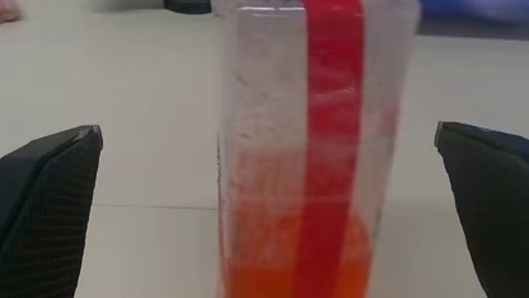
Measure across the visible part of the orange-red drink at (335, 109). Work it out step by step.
Physical size ~ 4.1 cm
Edges: (222, 113), (400, 107)
Size in pixels = sqrt((400 - 222)**2 + (113 - 107)**2) = 178 px
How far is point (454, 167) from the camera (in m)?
0.099
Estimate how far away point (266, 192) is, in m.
0.117
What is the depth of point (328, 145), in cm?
11.1
